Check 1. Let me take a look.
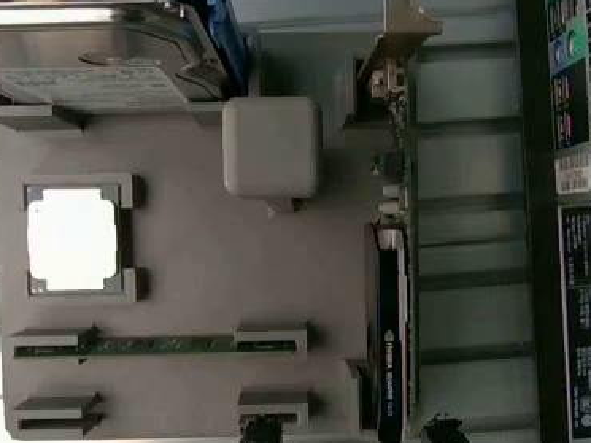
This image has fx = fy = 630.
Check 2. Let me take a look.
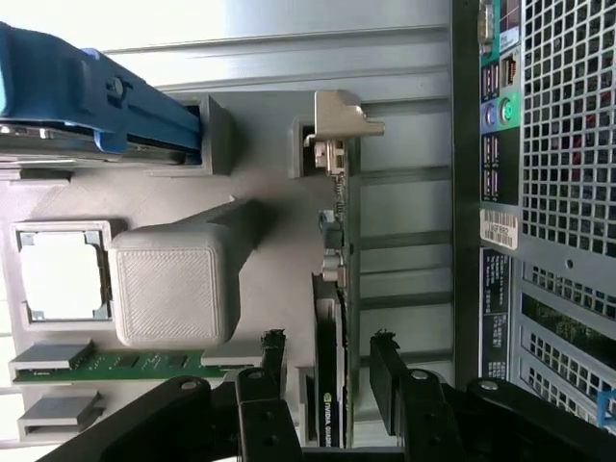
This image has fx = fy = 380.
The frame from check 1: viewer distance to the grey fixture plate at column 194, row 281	12.8 in
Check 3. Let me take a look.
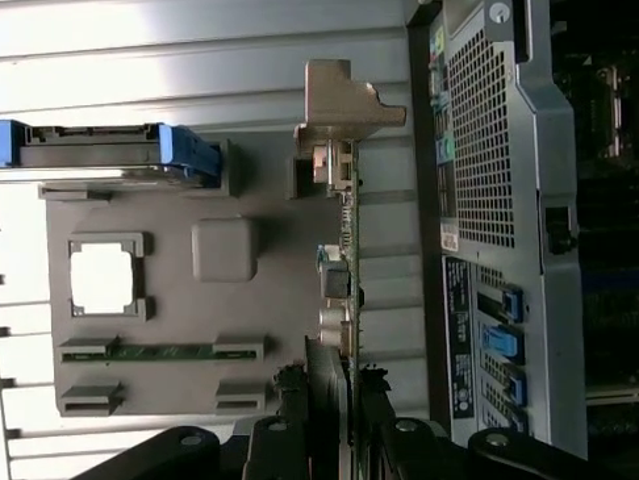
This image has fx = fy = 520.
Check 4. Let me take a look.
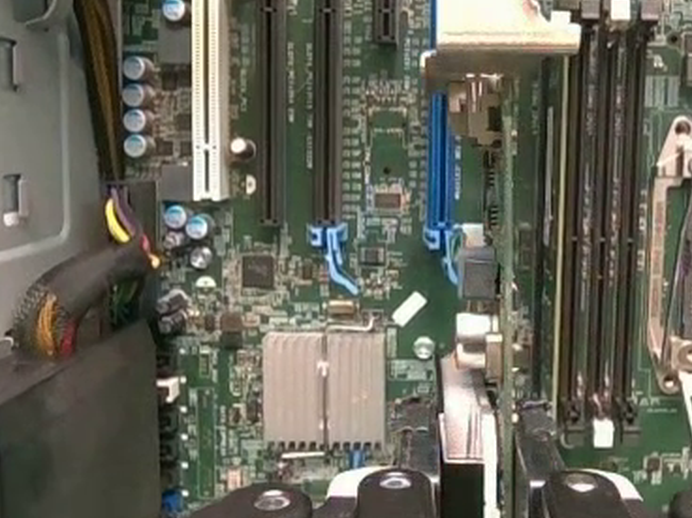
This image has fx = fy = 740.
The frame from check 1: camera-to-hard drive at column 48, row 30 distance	7.3 in
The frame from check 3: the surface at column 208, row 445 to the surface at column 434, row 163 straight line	11.9 in
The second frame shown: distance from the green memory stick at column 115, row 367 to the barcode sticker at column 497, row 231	9.0 in
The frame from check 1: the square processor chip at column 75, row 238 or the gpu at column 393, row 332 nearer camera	The gpu
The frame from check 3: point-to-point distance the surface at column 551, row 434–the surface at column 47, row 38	16.0 in
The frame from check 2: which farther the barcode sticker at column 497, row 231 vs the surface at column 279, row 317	The surface at column 279, row 317
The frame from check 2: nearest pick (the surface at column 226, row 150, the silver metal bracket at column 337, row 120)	The silver metal bracket at column 337, row 120
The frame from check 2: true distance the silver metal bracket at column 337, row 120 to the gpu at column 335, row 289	3.3 in
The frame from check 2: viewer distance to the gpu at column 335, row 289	6.5 in
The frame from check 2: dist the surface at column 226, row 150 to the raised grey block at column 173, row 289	5.3 in
